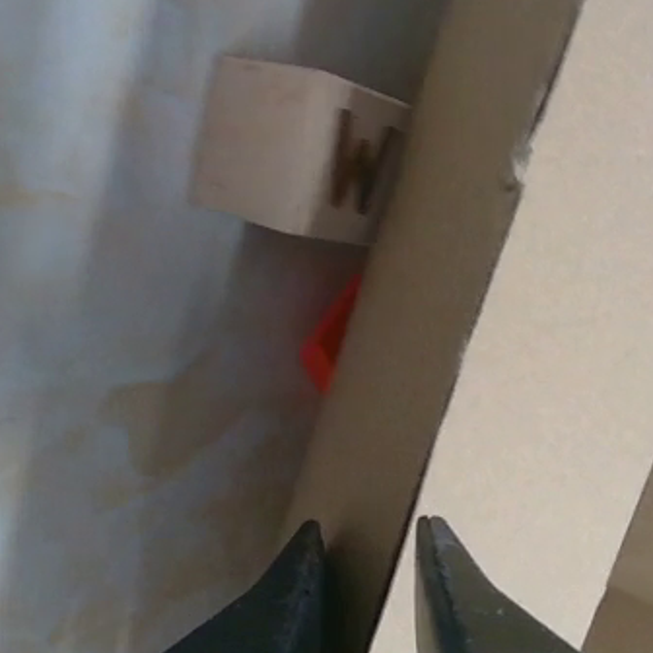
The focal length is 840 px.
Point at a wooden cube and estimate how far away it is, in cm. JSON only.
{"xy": [302, 142], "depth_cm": 15.6}
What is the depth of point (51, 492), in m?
0.173
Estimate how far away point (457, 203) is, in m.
0.149
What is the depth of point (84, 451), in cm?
17.6
